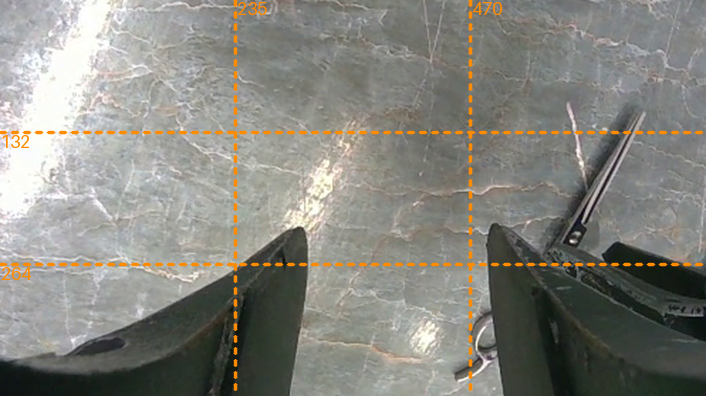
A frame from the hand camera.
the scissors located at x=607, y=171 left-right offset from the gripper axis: 4.2 inches right
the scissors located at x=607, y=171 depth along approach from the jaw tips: 4.1 inches
